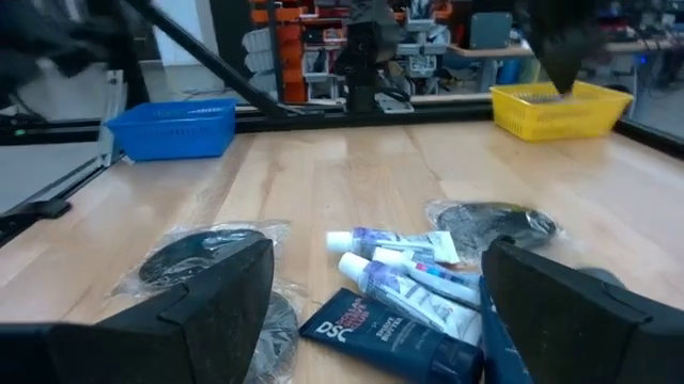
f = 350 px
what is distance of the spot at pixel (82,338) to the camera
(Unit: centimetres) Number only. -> 3.9
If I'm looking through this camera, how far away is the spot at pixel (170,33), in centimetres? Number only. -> 49.2
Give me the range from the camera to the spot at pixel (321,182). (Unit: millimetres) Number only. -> 398
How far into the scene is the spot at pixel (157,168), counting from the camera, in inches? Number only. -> 17.7
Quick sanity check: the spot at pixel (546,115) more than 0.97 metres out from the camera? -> No
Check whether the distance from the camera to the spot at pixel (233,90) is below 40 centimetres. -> No
